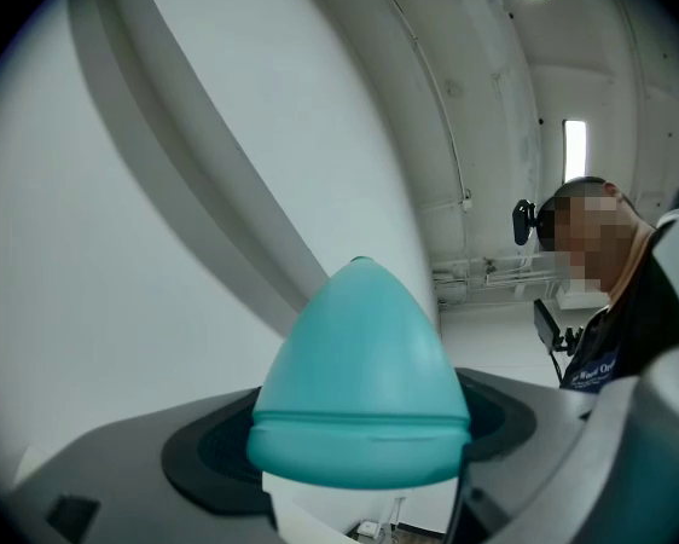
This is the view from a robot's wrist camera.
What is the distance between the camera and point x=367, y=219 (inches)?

About 28.6 inches from the camera.

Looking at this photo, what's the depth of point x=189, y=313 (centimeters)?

Somewhere near 33.0 centimeters.

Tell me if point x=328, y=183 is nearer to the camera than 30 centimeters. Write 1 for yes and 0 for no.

0

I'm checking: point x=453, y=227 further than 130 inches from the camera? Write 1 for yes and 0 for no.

0

